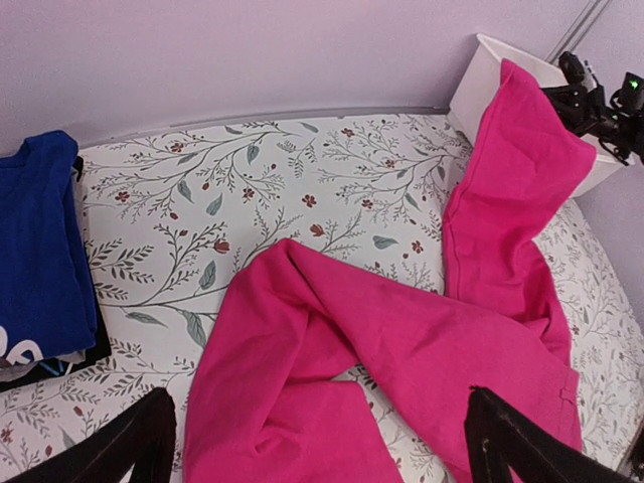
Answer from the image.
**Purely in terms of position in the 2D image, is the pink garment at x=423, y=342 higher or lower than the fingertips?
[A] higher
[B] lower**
[A] higher

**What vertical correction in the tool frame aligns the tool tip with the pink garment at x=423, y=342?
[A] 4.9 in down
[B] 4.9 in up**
[A] 4.9 in down

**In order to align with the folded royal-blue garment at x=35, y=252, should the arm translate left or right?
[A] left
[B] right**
[A] left

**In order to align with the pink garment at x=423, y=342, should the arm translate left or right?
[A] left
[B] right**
[B] right

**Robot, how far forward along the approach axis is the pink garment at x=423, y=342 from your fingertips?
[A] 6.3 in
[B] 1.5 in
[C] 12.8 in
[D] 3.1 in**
[A] 6.3 in

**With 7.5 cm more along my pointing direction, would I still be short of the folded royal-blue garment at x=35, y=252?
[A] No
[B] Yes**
[B] Yes

